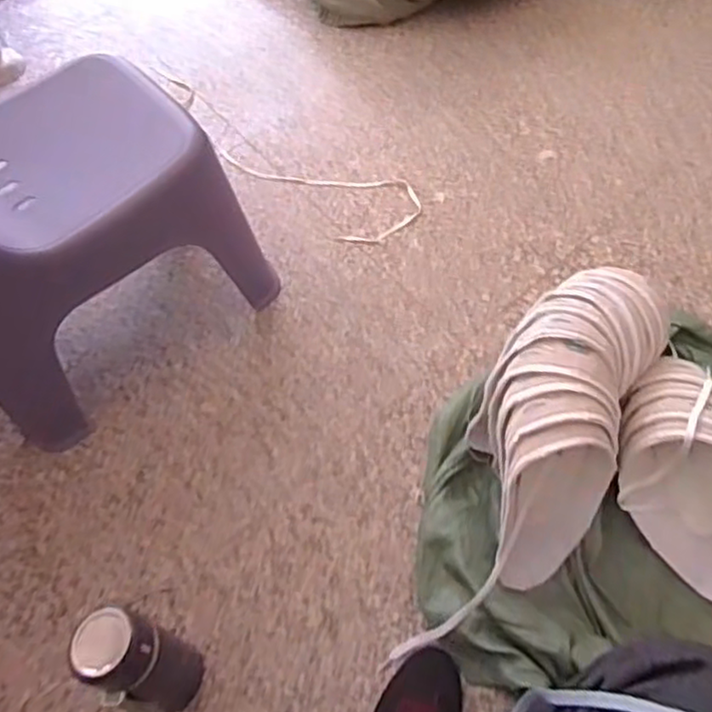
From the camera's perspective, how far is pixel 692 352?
996 mm

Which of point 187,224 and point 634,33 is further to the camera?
point 634,33

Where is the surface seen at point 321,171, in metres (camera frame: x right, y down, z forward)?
(-0.066, -0.359, 1.270)

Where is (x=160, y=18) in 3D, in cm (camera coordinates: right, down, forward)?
(-47.3, -81.7, 154.7)

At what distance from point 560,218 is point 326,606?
28.04 inches

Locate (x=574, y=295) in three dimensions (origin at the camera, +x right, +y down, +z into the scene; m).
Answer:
(0.293, -0.087, 0.901)

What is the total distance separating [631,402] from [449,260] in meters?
0.382

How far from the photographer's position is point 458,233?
1.175 meters

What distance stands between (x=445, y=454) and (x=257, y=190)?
597 mm

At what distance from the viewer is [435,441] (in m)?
0.988

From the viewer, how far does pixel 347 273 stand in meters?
1.154

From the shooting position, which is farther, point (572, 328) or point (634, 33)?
point (634, 33)

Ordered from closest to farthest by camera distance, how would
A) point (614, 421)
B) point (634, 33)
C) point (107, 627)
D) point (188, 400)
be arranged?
1. point (107, 627)
2. point (614, 421)
3. point (188, 400)
4. point (634, 33)

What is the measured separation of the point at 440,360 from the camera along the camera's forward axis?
1068mm

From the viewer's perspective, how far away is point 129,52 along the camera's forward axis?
1.459 metres

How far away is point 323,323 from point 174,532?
0.353 meters

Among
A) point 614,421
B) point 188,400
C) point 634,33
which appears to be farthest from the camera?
point 634,33

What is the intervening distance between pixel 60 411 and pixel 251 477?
10.41 inches

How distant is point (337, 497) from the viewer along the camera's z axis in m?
0.985

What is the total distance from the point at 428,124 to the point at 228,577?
0.858 metres

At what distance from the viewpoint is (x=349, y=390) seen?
1.058m

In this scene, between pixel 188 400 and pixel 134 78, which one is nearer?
pixel 134 78

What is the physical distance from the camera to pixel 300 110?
4.457 feet
